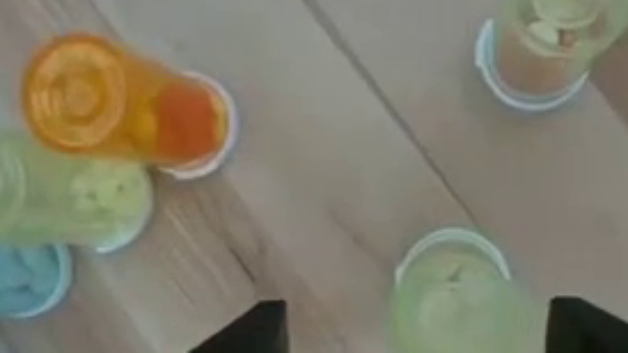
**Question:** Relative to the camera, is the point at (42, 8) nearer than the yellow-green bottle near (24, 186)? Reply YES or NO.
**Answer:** NO

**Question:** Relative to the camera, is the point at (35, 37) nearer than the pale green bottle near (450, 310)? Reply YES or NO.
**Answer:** NO

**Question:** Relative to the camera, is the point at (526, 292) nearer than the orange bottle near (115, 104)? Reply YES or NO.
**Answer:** NO

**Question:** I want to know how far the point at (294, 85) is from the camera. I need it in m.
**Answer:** 0.192

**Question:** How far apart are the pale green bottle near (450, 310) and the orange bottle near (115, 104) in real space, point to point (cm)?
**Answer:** 7.0

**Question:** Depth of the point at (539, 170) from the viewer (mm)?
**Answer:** 179

